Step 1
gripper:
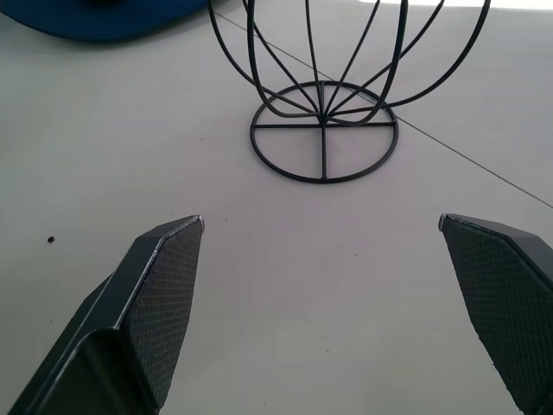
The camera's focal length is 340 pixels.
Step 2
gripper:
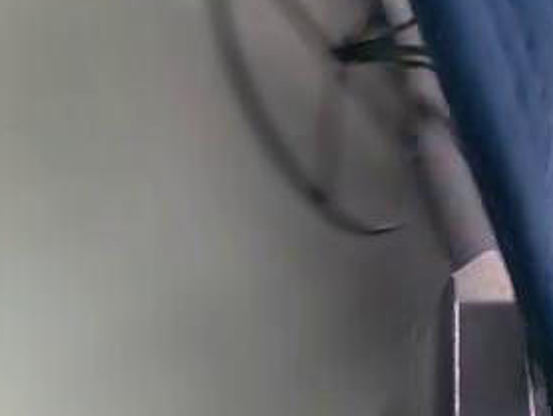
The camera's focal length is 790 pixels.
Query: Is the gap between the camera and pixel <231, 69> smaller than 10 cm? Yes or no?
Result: no
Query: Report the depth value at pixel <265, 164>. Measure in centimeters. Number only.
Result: 26.7
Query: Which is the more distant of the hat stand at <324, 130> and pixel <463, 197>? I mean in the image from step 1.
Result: hat stand at <324, 130>
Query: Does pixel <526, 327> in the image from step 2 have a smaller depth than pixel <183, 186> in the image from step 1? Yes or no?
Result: yes
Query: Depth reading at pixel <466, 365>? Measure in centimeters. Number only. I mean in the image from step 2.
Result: 6.7
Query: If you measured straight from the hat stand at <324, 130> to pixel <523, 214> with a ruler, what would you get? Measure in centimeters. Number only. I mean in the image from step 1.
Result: 15.0
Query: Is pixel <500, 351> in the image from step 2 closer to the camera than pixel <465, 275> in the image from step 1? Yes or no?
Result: yes
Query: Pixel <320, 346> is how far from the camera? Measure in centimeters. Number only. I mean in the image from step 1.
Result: 16.9
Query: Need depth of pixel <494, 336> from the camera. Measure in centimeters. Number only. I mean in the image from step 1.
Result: 7.6
